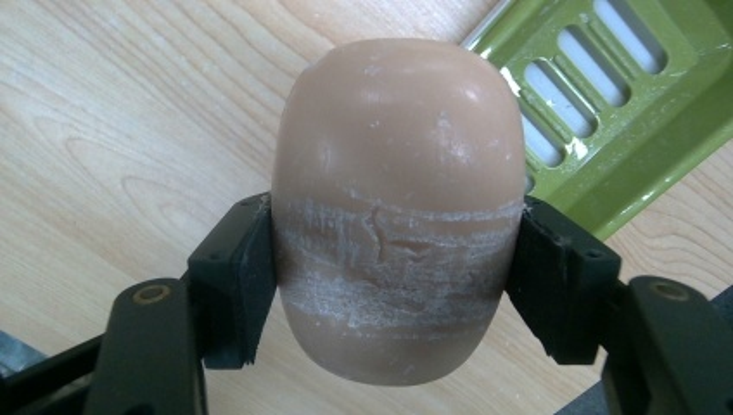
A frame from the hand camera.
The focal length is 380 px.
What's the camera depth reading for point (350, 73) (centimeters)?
7.5 cm

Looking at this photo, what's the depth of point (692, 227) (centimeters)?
18.7 cm

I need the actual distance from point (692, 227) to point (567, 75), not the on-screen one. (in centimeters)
10.8 cm

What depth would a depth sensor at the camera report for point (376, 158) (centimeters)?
7.3 cm

